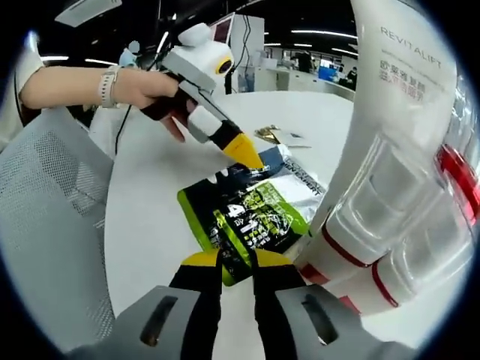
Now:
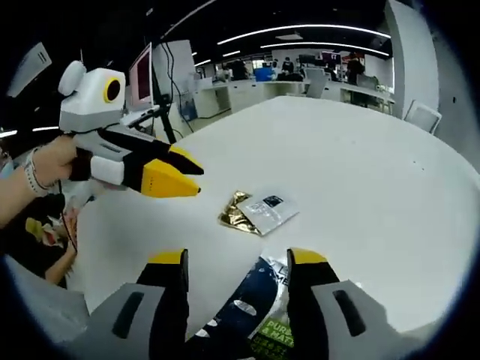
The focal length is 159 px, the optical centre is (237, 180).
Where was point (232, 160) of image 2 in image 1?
[275, 112]
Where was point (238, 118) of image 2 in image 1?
[290, 95]
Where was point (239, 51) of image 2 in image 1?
[311, 45]
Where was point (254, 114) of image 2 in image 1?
[305, 96]
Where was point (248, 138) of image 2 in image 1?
[293, 106]
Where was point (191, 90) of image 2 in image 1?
[255, 65]
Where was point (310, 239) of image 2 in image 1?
[313, 161]
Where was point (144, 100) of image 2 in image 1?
hidden
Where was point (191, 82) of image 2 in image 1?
[257, 58]
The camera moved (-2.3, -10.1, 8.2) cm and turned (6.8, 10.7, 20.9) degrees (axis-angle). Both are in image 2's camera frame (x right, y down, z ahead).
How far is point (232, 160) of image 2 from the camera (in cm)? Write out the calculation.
In image 1: (275, 112)
Lens distortion: too large to triangulate
Estimated depth ≈ 32.8 cm
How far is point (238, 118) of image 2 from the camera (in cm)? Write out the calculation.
In image 1: (290, 95)
Lens distortion: too large to triangulate
Estimated depth ≈ 57.1 cm
